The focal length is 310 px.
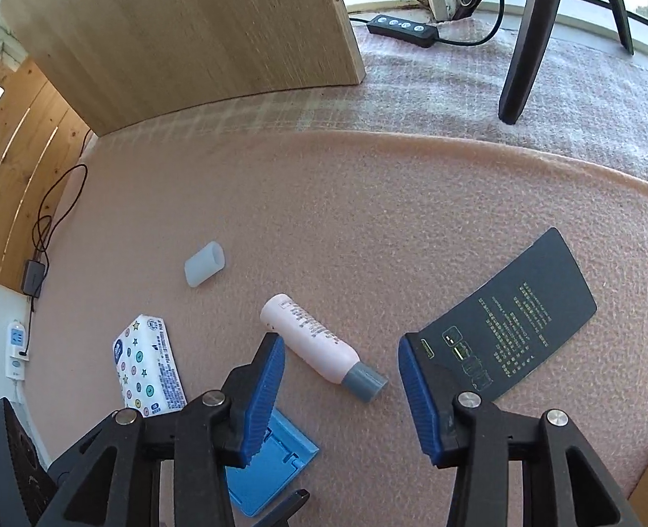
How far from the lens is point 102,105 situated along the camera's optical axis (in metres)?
0.326

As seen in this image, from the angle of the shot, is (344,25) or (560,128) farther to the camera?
(344,25)

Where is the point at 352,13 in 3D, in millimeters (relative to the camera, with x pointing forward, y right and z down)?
(228, 24, -248)

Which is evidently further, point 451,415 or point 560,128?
point 560,128

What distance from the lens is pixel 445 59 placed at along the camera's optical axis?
0.175 meters

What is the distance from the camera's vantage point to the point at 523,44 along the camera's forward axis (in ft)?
0.355

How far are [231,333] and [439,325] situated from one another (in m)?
0.119

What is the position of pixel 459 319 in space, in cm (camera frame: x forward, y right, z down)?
(12.8, 6.1, 2.6)

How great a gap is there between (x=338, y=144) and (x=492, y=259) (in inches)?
4.52

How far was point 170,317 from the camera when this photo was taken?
0.201 meters

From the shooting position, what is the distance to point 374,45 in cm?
20.7

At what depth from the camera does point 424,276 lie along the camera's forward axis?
0.141 meters

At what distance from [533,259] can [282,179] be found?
0.508 ft

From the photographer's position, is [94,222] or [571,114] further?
[94,222]

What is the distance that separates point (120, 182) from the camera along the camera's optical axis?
30.7 centimetres

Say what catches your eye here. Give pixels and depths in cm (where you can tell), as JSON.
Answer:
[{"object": "tissue pack", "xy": [148, 369], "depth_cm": 16.5}, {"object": "stand", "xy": [270, 468], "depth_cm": 13.4}, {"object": "bottle", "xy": [319, 344], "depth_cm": 13.5}, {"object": "card", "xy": [513, 315], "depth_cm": 11.9}, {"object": "cable remote", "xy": [404, 29]}, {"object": "wall socket", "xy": [17, 349]}]

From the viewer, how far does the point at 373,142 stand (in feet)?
0.566

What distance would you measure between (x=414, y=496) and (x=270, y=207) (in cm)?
18.3
